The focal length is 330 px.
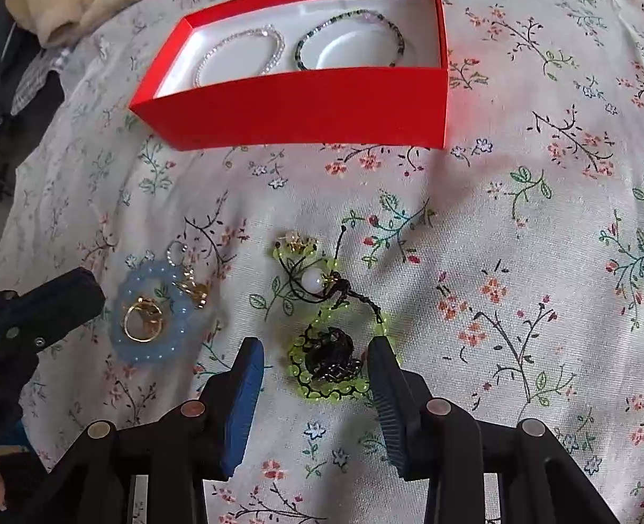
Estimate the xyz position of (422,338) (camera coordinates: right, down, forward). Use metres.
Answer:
(0.042, 0.032, 0.130)

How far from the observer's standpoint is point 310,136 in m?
0.173

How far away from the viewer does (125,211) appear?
20.0 centimetres

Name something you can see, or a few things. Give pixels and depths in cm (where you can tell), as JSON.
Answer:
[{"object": "clear bead bracelet", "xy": [243, 54]}, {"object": "red box", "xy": [306, 107], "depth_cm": 14.7}, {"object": "dark green bead bracelet", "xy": [354, 38]}, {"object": "light blue bead bracelet", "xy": [148, 313]}, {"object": "neon green bead bracelet", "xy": [327, 356]}]

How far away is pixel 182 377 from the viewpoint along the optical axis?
0.159 metres

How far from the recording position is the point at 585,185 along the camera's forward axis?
0.120 metres

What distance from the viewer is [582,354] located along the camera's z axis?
106 millimetres

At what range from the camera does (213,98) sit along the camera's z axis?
14.8cm

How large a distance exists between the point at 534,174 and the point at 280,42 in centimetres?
16.0

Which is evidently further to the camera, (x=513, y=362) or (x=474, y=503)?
(x=513, y=362)

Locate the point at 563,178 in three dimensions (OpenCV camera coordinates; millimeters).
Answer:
(121, -42, 126)

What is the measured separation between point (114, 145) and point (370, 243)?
242 mm

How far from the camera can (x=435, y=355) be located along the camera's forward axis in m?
0.127

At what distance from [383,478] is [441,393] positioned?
4.5 cm

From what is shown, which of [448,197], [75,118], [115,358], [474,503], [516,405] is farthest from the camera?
[75,118]

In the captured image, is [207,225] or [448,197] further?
[207,225]

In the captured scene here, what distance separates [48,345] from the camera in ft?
0.318

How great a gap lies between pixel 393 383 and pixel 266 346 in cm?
7.8
